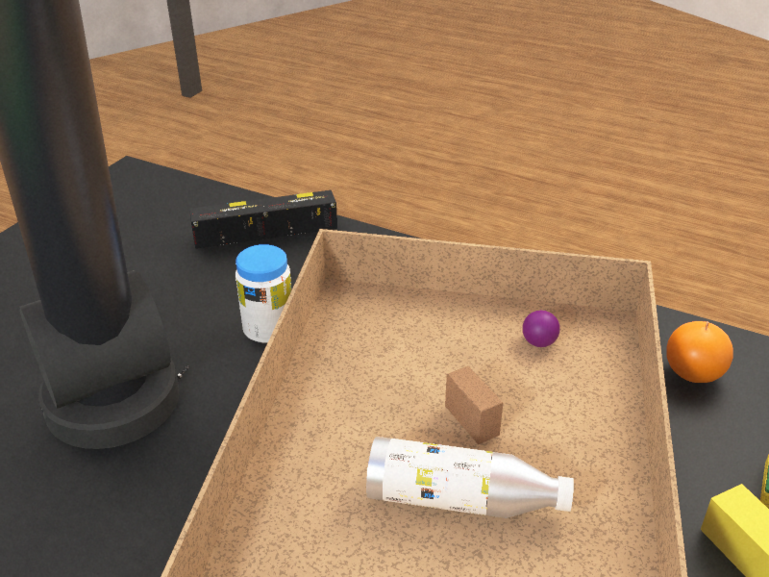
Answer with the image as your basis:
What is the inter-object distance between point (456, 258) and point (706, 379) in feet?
1.044

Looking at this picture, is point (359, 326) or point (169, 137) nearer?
point (359, 326)

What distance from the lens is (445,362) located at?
3.141 feet

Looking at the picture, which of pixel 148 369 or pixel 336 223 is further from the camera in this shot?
pixel 336 223

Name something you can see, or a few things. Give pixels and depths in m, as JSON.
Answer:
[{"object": "bottle", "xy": [461, 479], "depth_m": 0.755}]

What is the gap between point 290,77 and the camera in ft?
12.081

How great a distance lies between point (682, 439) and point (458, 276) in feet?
1.081

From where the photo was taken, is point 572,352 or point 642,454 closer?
point 642,454

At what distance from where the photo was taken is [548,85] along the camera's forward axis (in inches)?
141.78

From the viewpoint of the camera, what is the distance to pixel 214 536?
0.757 meters

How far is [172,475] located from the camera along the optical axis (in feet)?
2.723

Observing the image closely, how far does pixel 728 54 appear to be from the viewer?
12.696 feet

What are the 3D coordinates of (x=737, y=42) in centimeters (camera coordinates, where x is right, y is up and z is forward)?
(167.0, 116.1, 398.5)

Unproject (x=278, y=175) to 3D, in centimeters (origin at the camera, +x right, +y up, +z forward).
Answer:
(-37.6, 39.9, 298.1)

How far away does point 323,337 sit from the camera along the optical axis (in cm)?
99.4

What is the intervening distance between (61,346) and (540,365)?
50.7 centimetres

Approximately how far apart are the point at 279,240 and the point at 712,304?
161.8 cm

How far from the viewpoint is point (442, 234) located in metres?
2.671
